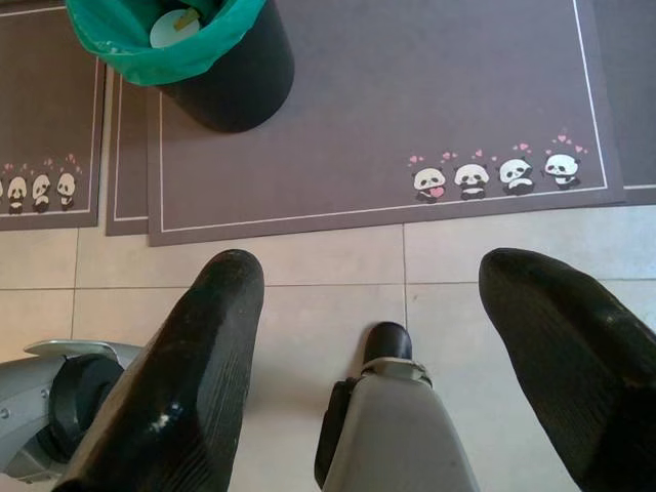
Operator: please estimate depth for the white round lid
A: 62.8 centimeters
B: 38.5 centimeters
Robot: A
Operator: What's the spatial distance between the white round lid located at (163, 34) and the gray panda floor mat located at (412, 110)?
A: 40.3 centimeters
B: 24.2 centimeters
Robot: A
